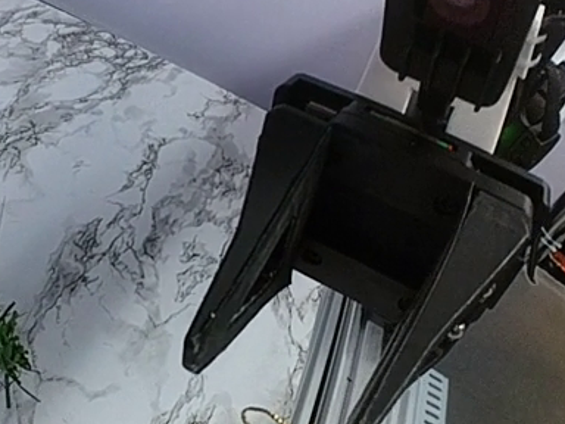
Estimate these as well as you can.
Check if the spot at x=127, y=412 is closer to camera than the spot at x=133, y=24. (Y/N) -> Y
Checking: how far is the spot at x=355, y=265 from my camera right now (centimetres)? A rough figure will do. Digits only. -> 18
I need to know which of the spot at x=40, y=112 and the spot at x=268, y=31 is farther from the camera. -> spot at x=268, y=31
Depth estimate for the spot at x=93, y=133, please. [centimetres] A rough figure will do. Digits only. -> 48
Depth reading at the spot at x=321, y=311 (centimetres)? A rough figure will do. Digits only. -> 46
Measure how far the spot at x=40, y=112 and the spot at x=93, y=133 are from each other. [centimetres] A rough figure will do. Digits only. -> 6
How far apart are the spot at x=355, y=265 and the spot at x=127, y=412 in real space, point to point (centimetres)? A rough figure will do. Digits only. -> 22
